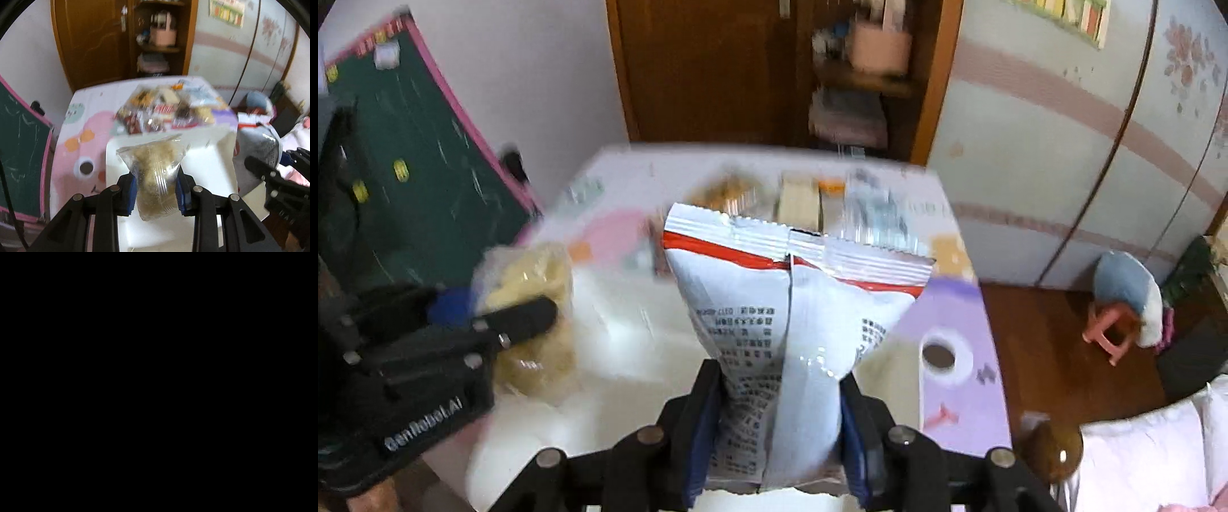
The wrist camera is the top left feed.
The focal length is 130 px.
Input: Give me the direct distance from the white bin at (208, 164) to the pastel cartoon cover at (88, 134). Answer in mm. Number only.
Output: 336
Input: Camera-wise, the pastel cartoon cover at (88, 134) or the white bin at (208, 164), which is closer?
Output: white bin
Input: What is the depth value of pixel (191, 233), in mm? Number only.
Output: 168
